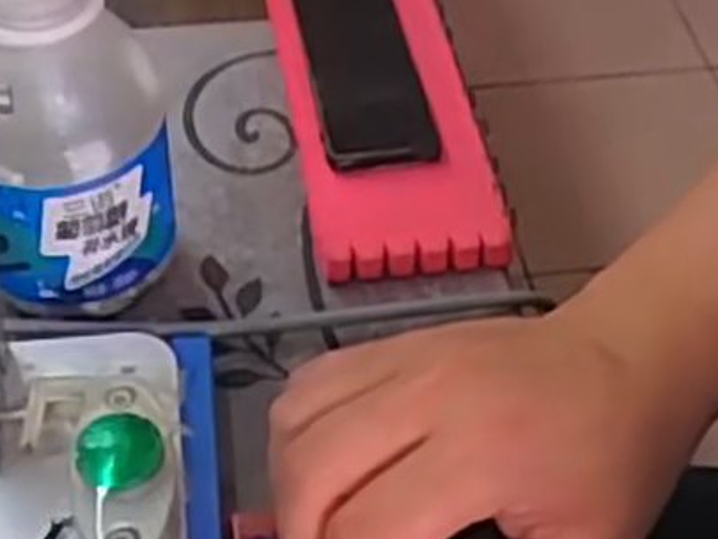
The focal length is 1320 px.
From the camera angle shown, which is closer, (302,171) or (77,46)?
(77,46)

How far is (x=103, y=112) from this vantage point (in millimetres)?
392

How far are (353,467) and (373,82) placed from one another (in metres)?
0.193

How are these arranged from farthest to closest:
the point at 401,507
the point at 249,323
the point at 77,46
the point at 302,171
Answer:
the point at 302,171 → the point at 249,323 → the point at 77,46 → the point at 401,507

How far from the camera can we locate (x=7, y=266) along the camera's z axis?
0.419 m

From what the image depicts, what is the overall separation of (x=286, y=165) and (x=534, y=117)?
102.6 centimetres

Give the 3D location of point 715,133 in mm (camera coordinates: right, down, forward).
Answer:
(432, -165, 1604)

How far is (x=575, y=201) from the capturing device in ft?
5.225

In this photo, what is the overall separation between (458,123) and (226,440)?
0.156m

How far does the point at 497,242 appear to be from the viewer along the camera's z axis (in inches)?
18.30

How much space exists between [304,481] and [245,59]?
0.236m

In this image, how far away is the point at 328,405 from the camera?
14.29 inches

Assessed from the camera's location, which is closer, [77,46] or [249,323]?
[77,46]

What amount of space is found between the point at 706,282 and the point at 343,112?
15.3 centimetres

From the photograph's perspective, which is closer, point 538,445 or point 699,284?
point 538,445

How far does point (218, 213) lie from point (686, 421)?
0.185m

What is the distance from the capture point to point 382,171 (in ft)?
1.563

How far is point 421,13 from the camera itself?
55.2 cm

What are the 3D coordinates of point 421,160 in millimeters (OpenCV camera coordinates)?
(22, -40, 479)

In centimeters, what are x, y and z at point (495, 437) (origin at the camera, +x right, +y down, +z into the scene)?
(3.6, 4.4, 34.7)

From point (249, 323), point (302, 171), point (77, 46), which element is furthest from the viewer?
point (302, 171)

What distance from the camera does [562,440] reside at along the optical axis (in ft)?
1.171

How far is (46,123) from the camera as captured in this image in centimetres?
39.3
